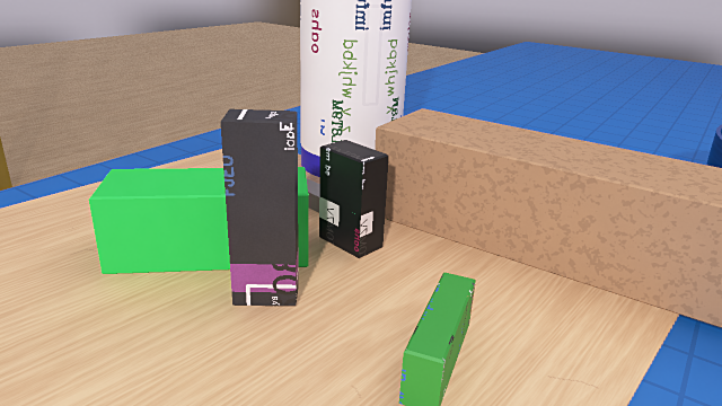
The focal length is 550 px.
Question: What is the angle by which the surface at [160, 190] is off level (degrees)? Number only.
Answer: 0

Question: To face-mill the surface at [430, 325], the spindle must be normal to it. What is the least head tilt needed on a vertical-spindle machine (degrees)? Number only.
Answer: 0

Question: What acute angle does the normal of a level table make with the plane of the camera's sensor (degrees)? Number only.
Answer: 24

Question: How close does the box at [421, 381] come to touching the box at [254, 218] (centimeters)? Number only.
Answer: 5.7

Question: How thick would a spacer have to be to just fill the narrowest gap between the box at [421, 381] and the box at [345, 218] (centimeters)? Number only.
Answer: 5.6

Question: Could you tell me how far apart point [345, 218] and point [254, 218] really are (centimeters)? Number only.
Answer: 6.5

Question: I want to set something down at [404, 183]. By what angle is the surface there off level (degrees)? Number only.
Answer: 90

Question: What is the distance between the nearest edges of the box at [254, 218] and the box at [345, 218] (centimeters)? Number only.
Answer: 3.8

